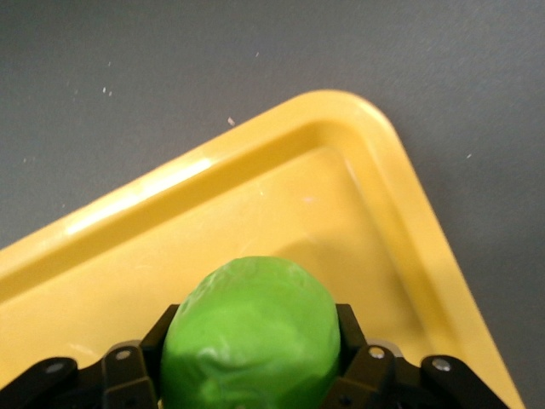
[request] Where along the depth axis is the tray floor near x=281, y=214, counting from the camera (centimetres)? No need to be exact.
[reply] 19 centimeters
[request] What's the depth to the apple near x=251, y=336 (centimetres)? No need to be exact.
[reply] 10 centimeters
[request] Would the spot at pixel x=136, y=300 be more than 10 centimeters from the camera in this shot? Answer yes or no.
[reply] Yes
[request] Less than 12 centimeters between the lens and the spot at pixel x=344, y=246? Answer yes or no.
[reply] No
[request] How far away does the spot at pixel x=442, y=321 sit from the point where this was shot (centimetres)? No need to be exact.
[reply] 17 centimeters
